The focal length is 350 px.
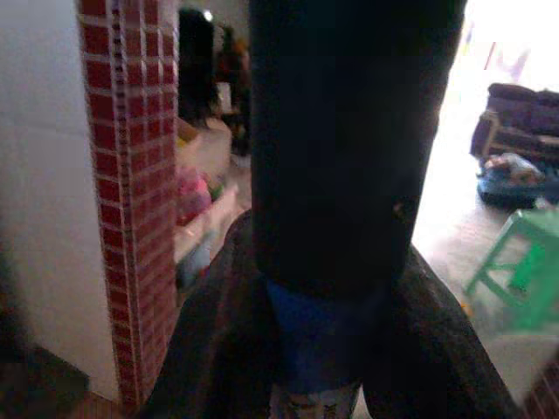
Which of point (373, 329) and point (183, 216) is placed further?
point (183, 216)

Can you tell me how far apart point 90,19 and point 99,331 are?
659 millimetres

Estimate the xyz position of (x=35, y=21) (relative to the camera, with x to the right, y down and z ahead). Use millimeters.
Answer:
(-379, -282, 553)

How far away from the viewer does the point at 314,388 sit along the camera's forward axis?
2.73 inches

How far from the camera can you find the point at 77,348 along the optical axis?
88.5cm

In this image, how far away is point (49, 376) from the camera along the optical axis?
0.900 metres

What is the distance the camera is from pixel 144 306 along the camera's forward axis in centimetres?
78.0

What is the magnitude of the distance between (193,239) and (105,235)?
35.1 cm

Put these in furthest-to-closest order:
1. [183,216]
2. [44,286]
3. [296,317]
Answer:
[183,216] → [44,286] → [296,317]

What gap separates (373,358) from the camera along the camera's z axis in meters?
0.068

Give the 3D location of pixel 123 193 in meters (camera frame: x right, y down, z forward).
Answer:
(-0.278, -0.019, 0.628)

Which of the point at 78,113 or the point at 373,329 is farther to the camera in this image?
the point at 78,113

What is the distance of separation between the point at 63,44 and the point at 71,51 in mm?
16

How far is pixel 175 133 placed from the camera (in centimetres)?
74.0

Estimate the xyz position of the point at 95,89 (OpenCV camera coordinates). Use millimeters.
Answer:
(-291, -180, 559)

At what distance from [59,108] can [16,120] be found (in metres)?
0.115

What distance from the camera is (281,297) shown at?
0.061 m

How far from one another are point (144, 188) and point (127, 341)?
1.193ft

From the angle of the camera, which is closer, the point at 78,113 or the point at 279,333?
the point at 279,333

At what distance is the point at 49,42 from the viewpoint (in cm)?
55.9

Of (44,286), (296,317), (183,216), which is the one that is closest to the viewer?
(296,317)

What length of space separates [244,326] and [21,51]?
0.725 m

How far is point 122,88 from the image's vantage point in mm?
554
